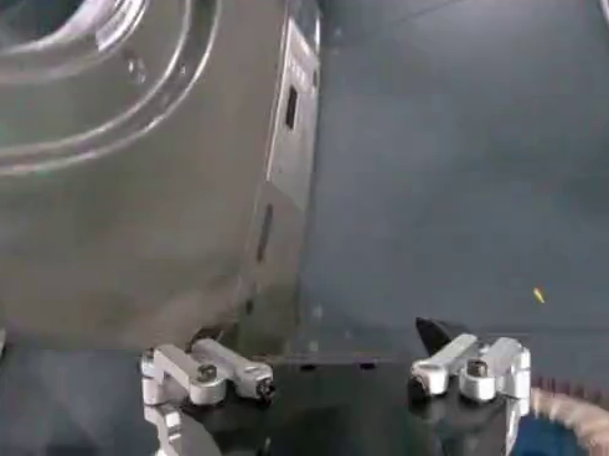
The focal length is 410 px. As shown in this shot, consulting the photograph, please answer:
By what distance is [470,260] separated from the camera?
0.50 meters

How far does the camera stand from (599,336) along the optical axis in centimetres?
40.8

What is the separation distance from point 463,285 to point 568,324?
11.6 cm

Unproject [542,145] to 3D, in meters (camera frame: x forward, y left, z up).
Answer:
(0.512, -0.303, 0.105)

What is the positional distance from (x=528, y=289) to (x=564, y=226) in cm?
8.6

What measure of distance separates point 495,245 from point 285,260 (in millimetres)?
272

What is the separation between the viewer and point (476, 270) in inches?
19.41

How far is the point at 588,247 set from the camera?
1.460ft

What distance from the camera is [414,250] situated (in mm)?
541

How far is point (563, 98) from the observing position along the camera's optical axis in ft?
1.71

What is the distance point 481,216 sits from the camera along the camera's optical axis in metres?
0.52

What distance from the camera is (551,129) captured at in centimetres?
51.7

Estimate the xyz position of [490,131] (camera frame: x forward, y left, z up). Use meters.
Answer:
(0.554, -0.255, 0.131)

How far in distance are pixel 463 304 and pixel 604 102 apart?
306 mm

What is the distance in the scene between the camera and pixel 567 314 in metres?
0.43

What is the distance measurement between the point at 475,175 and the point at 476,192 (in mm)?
26

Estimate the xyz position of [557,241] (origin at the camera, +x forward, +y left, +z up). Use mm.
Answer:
(463, -292, -15)

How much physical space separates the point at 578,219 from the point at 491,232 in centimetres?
9.3
